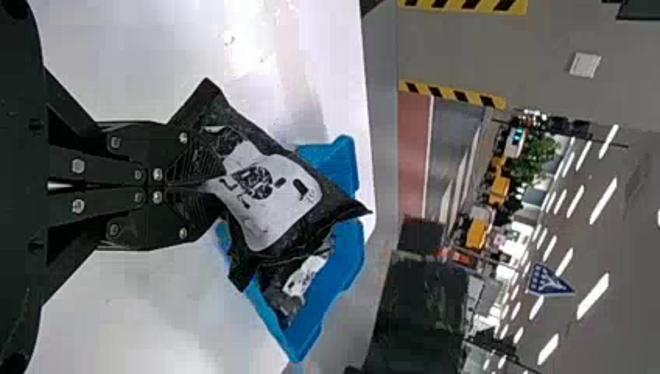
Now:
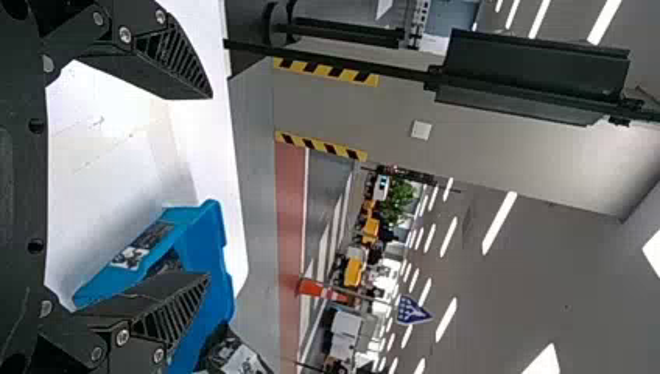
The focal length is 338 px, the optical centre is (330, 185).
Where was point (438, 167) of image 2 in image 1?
[602, 113]
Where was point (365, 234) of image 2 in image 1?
[492, 194]
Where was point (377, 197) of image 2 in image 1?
[509, 153]
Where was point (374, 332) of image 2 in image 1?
[497, 298]
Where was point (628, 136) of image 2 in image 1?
out of view
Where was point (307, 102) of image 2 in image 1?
[435, 42]
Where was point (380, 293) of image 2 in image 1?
[506, 258]
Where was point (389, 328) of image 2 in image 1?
[515, 295]
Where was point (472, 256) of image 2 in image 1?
[637, 225]
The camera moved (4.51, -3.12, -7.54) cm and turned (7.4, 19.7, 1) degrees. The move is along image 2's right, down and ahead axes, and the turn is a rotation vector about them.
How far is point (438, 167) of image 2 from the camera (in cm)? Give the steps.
In image 1: (602, 113)
Lens distortion: small
With the camera's turn undone = (602, 113) rotated by (-7.4, -19.7, -1) degrees = (444, 164)
Disparity in x = 444 - 438 = 6 px, too small to triangulate
Estimated depth ≈ 257.9 cm
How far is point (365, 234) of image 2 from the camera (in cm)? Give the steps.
In image 1: (492, 194)
Lens distortion: small
With the camera's turn undone = (492, 194) rotated by (-7.4, -19.7, -1) degrees = (366, 234)
Disparity in x = 366 - 365 = 1 px, too small to triangulate
Estimated depth ≈ 836.9 cm
